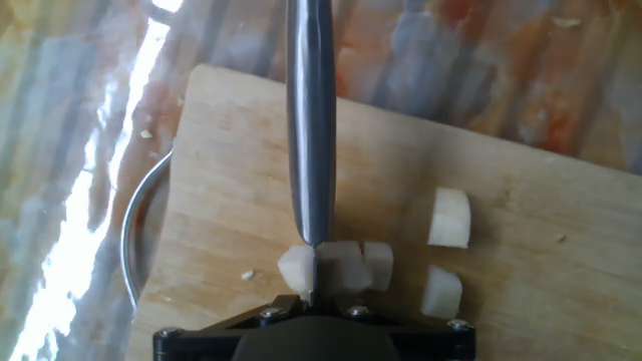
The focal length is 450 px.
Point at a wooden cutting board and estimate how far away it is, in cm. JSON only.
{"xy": [552, 302], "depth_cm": 26.6}
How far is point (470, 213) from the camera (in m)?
0.269
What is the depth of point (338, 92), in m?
0.292
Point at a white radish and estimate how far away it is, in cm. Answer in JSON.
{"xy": [451, 215], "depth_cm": 24.8}
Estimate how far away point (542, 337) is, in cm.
26.8
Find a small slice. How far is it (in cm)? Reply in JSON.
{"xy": [442, 292], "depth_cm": 26.0}
